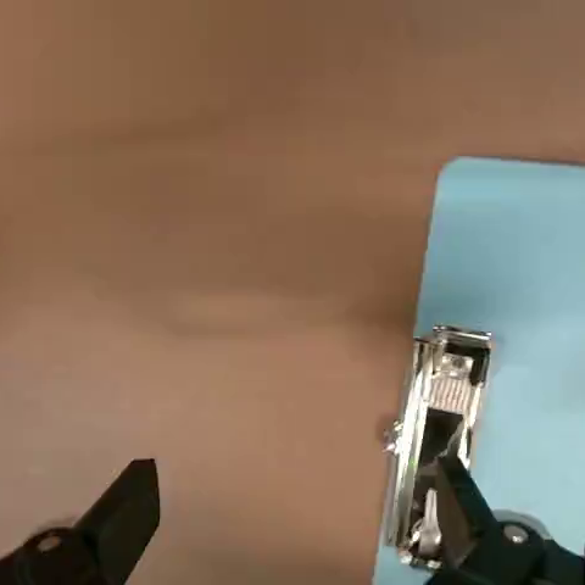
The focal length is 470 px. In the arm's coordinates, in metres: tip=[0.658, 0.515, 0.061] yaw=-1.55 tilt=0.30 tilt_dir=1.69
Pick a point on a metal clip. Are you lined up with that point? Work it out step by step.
Metal clip: pixel (445, 383)
Where the gripper would land: (344, 402)
Error right in the image ≈ 0.042 m
Error up in the image ≈ 0.014 m
Image right, in the arm's axes = (cos(yaw), sin(yaw)) = (cos(-1.55), sin(-1.55)) = (0.021, -1.000)
Image up, in the arm's axes = (-sin(yaw), cos(yaw)) = (1.000, 0.021)
Move = error right · image right + error up · image up = 0.042 · (0.021, -1.000) + 0.014 · (1.000, 0.021) = (0.015, -0.042) m
Target = tip + move = (0.658, 0.515) + (0.015, -0.042) = (0.673, 0.473) m
Distance to move = √(0.015² + (-0.042)²) = 0.045 m
Lined up (within 0.02 m)? 0.045 ≥ 0.02, so no
